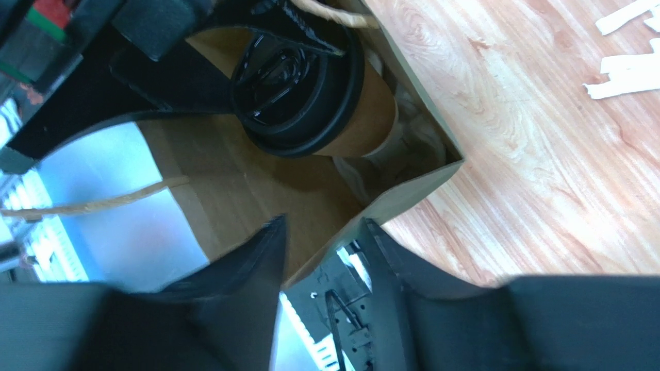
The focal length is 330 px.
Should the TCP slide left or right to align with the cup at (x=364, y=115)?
right
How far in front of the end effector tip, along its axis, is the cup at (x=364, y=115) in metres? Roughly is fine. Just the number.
0.08
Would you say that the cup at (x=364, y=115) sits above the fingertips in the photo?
yes
